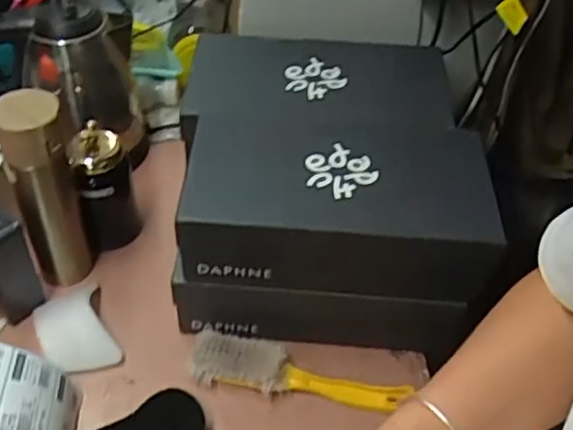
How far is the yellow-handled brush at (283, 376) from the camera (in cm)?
68.8
